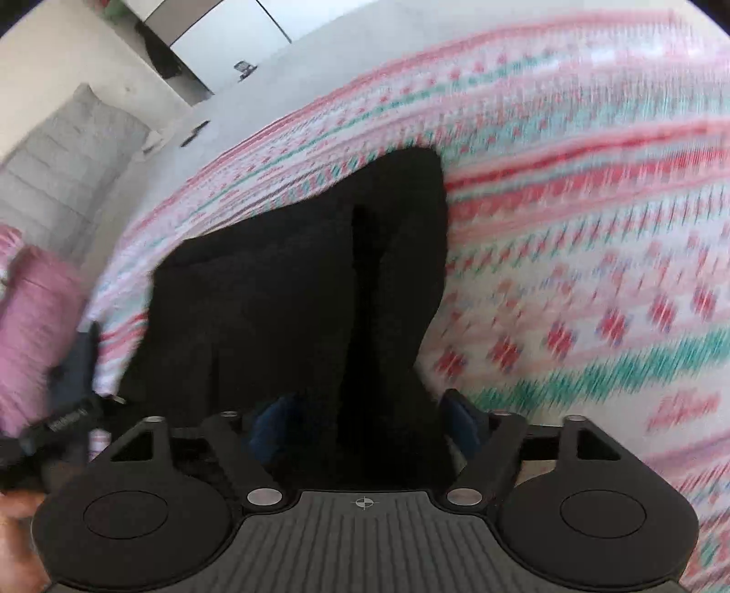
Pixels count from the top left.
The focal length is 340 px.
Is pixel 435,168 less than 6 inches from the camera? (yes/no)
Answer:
no
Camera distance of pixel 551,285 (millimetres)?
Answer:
146 millimetres
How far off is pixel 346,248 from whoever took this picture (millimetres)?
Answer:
197 millimetres
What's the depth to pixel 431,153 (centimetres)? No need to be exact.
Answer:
23 centimetres
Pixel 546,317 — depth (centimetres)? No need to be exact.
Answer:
14 centimetres
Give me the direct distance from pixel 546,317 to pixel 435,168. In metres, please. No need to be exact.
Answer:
0.13 metres
